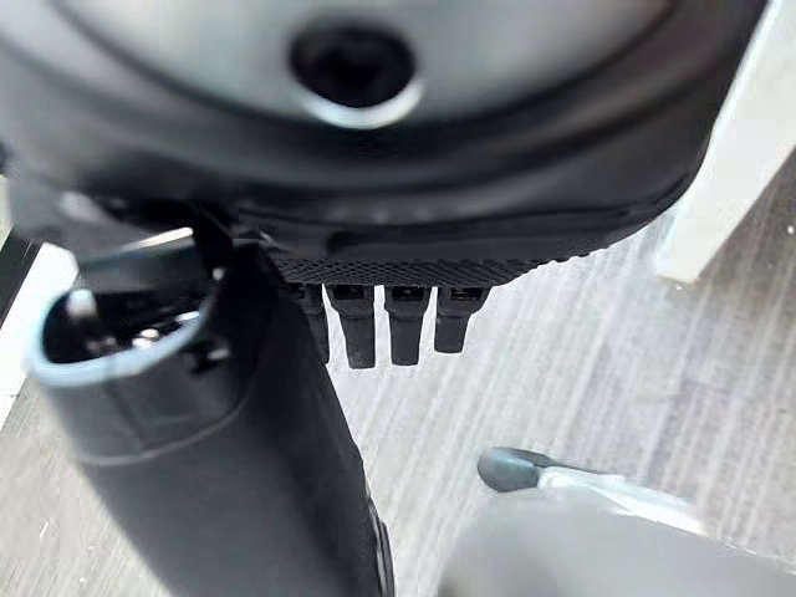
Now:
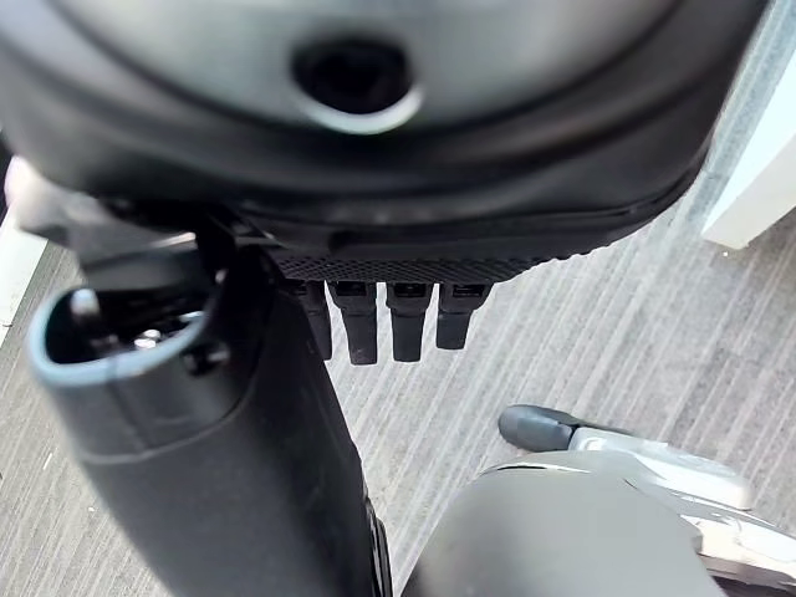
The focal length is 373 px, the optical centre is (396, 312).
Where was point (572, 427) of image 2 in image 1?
[542, 466]
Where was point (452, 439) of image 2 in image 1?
[435, 488]
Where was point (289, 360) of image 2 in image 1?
on the gripper
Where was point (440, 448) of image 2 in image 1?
[424, 497]
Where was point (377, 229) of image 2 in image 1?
on the gripper
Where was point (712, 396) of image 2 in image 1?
[685, 428]
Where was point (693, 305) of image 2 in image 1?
[654, 338]
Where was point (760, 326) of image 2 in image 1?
[722, 355]
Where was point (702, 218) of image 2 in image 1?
[652, 255]
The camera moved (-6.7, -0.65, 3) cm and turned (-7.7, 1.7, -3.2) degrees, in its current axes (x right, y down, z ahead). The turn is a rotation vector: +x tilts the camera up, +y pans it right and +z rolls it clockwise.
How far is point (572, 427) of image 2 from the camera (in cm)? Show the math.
Match in image 1: (542, 466)
Lens distortion: small
With the camera's turn undone = (542, 466) rotated by (7.7, -1.7, 3.2) degrees = (516, 416)
Parallax in x = 516 − 572 = -56 px
Pixels from centre = 516 − 396 = 120 px
Depth = (focal length × move right − pixels from centre × move ahead) / parallax = (373 × (-6.7) − 120 × 3) / (-56) = (-2499.1 − 360) / (-56) = -2859.1 / (-56) = 51.1 cm
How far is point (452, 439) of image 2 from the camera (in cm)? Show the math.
Match in image 1: (435, 488)
Lens distortion: small
With the camera's turn undone = (435, 488) rotated by (7.7, -1.7, 3.2) degrees = (414, 431)
Parallax in x = 414 − 452 = -38 px
Pixels from centre = 414 − 396 = 18 px
Depth = (focal length × move right − pixels from centre × move ahead) / parallax = (373 × (-6.7) − 18 × 3) / (-38) = (-2499.1 − 54) / (-38) = -2553.1 / (-38) = 67.2 cm
